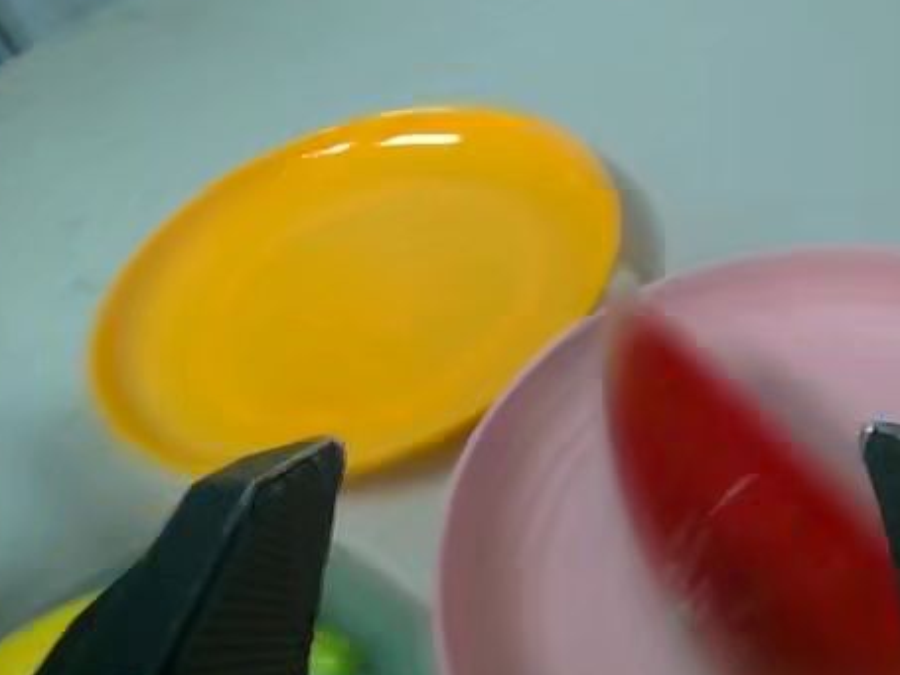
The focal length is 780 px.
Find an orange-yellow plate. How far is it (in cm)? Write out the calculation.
Position in the image: (233, 332)
Edge pixels: (109, 419), (604, 172)
Size in the image = sqrt((604 - 109)^2 + (419 - 172)^2) = 553 px
Physical size: about 20.1 cm
Depth = focal length * physical size / size in the image = 780 * 20.1 / 553 = 28.4 cm
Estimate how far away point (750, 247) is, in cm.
27.7
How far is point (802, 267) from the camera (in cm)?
23.6
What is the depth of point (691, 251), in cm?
28.4
